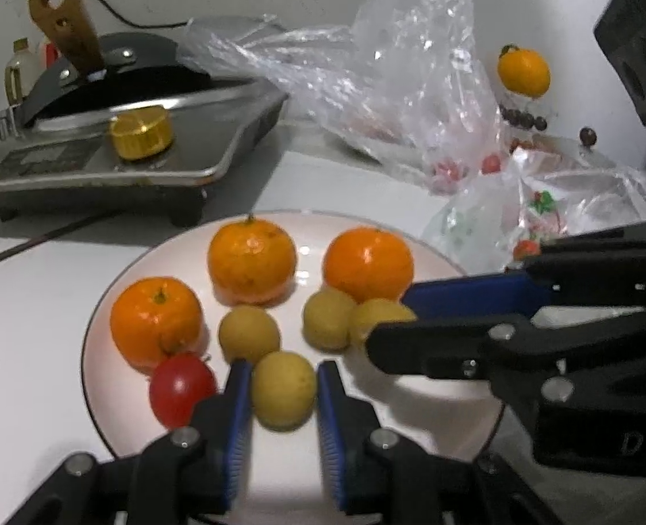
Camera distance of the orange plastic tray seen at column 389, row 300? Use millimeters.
This photo doesn't show any orange plastic tray.
distance camera the red cherry tomato seen at column 181, row 388
Use millimeters.
Looks like 103 mm.
What's the camera's distance to the point at column 223, row 132? Use millimeters.
I'd estimate 207 mm.
The point at column 312, row 264 — depth? Use millimeters.
Approximately 201 mm.
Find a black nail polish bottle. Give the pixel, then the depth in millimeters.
No black nail polish bottle in view, so I can't say.
